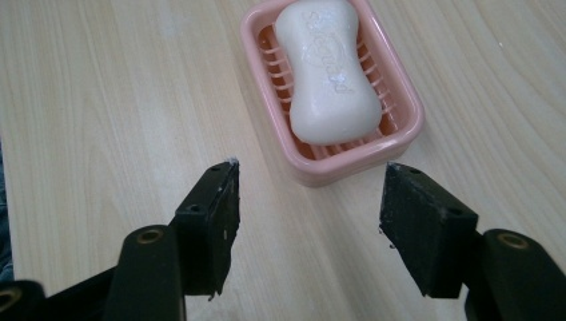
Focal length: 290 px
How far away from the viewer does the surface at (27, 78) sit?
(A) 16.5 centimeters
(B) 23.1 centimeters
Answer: B
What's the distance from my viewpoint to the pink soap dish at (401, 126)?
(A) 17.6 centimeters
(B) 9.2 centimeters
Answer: A
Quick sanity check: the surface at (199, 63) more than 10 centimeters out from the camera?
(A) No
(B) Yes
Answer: B
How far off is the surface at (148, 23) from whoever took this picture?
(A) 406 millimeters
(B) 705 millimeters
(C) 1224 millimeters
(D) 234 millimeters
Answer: D
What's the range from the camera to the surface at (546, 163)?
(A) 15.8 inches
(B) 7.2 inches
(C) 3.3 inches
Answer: B
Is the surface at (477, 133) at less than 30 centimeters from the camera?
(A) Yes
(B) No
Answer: A
